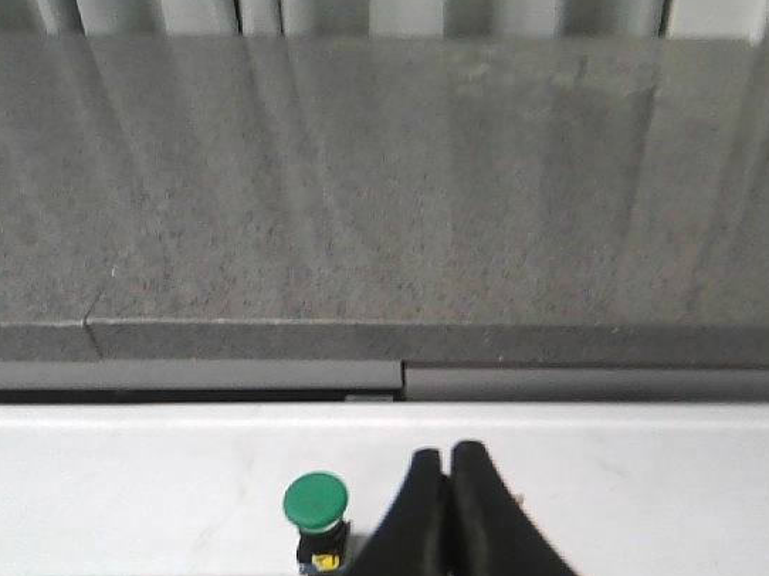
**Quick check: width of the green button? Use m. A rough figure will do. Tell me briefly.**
About 0.04 m.

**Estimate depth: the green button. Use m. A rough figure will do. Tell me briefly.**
I'd say 0.42 m.

